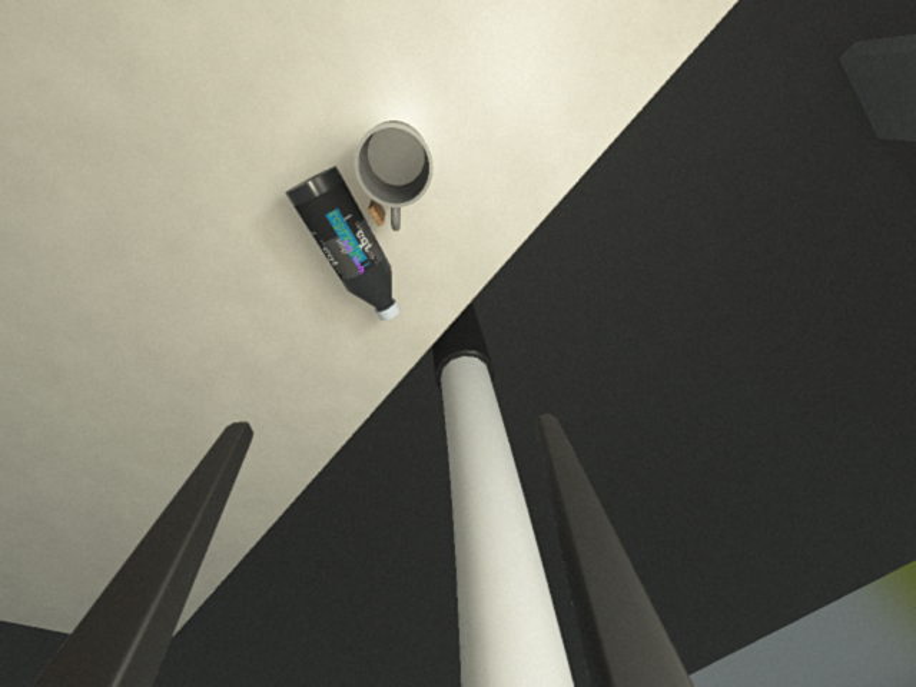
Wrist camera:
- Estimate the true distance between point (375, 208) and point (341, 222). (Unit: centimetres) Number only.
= 4.1
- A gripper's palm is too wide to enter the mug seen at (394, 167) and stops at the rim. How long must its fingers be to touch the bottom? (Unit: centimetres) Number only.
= 9.5
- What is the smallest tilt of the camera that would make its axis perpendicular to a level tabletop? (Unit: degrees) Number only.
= 31
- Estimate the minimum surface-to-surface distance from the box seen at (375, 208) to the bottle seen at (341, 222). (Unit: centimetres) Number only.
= 1.2
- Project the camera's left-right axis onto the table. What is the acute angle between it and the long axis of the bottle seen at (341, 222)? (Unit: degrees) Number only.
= 67
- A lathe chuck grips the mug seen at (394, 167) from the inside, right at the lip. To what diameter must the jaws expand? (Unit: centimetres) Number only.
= 6.6
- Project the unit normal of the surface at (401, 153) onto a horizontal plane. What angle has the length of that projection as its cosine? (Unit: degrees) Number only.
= 90
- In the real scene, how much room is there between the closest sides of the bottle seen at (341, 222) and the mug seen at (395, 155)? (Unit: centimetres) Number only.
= 2.5
